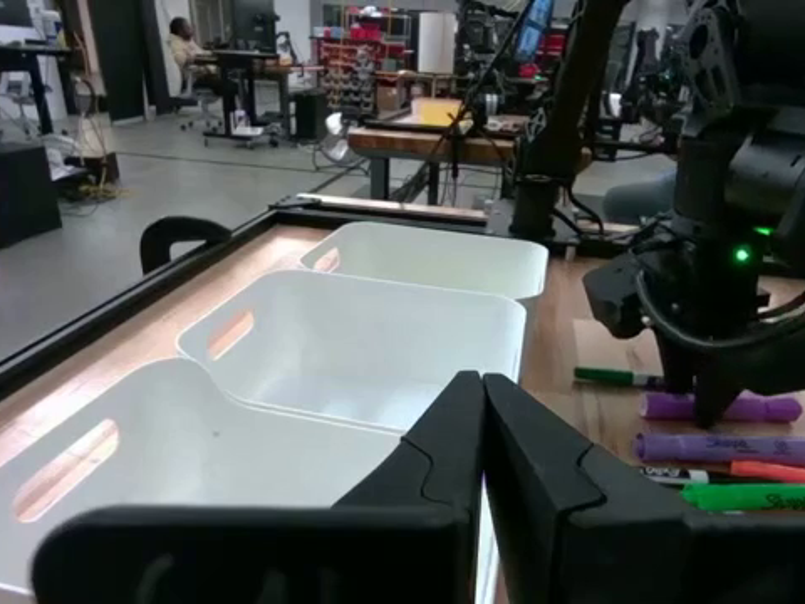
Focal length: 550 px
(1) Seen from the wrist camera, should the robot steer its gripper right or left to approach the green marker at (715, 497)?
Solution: right
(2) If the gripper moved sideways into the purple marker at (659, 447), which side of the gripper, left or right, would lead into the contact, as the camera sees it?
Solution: right
